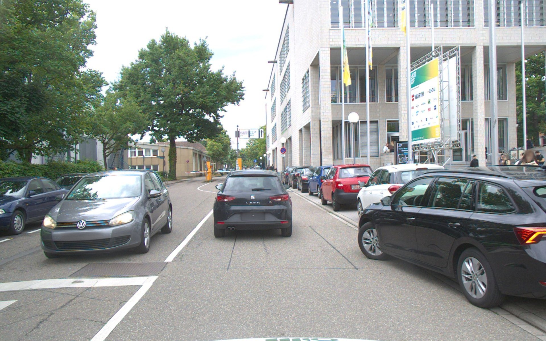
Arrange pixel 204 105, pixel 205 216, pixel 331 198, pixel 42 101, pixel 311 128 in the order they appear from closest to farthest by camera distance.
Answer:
pixel 205 216 < pixel 331 198 < pixel 42 101 < pixel 311 128 < pixel 204 105

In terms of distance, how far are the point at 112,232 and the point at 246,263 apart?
7.45 ft

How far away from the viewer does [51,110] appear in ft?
72.6

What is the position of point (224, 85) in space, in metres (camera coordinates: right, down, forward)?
(-6.78, -10.01, 58.83)

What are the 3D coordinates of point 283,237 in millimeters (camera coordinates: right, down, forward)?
(137, 1421, 9732)

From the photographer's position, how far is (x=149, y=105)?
181 ft

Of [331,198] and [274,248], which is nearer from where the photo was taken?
[274,248]

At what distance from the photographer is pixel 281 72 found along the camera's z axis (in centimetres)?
6519

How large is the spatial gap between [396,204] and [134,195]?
184 inches

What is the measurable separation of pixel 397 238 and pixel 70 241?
5.20m

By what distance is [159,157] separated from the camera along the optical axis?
70109 mm

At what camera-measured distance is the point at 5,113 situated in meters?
17.9

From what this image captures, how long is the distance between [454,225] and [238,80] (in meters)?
61.7

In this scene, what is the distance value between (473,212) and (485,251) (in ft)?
1.47

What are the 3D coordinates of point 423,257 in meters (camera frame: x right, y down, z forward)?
(2.01, 1.18, 6.35)

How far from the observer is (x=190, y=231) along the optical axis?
10.7 metres

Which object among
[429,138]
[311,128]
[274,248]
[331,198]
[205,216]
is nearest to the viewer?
[274,248]

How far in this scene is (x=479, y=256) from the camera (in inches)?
201

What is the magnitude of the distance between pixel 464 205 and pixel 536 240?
1.03 m

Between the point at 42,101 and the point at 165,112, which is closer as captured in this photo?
the point at 42,101

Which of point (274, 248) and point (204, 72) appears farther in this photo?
point (204, 72)

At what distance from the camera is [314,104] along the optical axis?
121 ft

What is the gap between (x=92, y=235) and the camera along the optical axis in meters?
7.48
